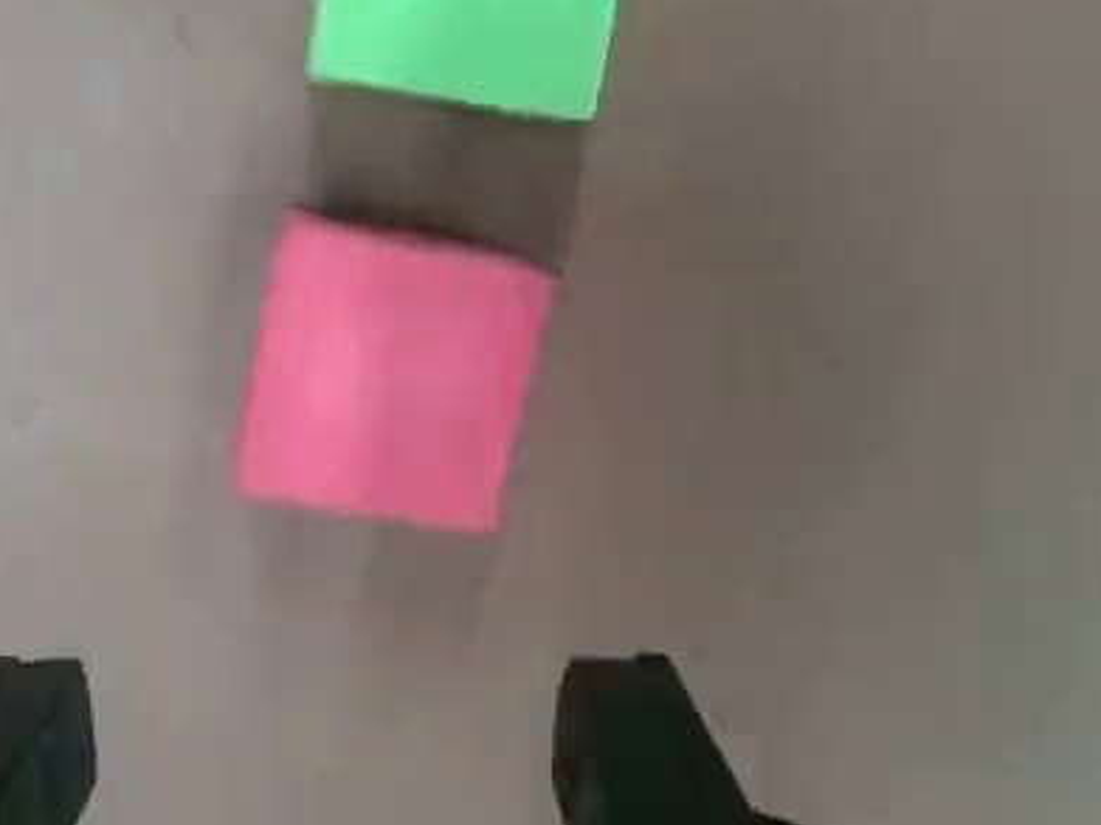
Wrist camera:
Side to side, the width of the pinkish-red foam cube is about 0.058 m.
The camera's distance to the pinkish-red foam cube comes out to 0.232 m.
